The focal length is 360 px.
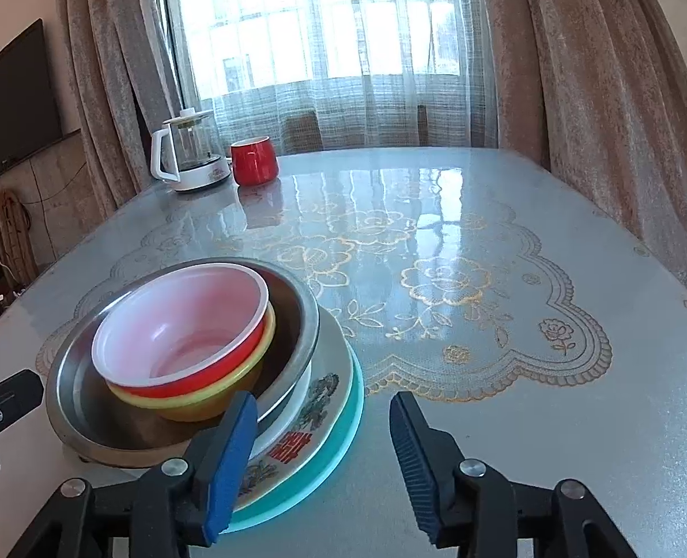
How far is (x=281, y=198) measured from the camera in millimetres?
581

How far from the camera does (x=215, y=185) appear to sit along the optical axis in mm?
723

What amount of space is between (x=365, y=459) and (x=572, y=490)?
143 millimetres

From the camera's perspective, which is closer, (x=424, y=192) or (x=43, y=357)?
(x=43, y=357)

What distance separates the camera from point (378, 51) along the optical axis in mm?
951

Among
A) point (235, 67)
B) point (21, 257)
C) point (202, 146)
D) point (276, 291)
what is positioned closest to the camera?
point (276, 291)

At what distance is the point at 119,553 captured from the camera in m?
0.126

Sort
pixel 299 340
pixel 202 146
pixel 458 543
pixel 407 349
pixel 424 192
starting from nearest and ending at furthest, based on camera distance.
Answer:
pixel 458 543 → pixel 299 340 → pixel 407 349 → pixel 424 192 → pixel 202 146

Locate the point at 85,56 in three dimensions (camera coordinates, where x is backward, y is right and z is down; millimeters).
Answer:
(-822, -890, -825)

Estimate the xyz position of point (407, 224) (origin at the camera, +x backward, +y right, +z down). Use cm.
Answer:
(-45.2, 8.3, -7.1)

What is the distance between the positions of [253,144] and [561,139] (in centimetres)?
80.4

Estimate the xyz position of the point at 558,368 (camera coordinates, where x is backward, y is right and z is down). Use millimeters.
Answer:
(-227, 164, 64)

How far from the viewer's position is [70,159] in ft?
3.822

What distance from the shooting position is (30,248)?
1.325 meters

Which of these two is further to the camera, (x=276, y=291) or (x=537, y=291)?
(x=537, y=291)

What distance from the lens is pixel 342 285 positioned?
34.3 cm

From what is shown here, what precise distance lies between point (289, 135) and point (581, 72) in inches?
36.92

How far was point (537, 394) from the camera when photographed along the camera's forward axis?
21.1 cm

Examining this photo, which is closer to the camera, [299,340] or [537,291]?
[299,340]

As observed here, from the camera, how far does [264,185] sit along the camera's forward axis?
0.668m

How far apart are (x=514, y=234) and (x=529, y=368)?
23.3cm

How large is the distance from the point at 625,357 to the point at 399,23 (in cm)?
109.9

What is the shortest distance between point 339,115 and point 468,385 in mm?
1031
